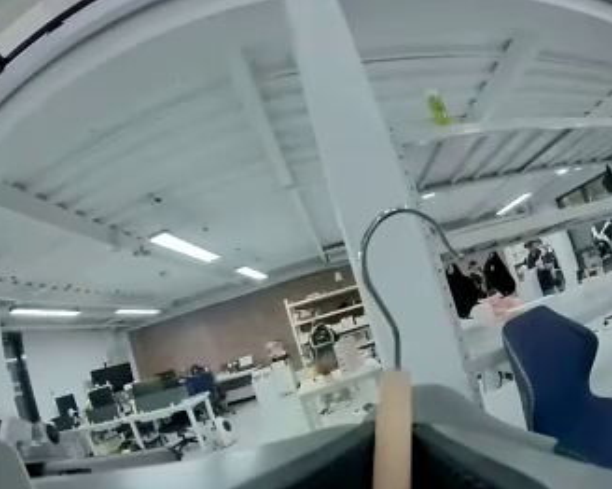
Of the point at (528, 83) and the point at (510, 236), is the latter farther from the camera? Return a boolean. False
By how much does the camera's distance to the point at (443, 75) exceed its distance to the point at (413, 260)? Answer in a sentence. It's 121.4 cm farther away.
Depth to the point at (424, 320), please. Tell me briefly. Close to 70.3 cm.
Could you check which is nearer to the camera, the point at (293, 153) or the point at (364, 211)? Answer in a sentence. It looks like the point at (364, 211) is nearer.
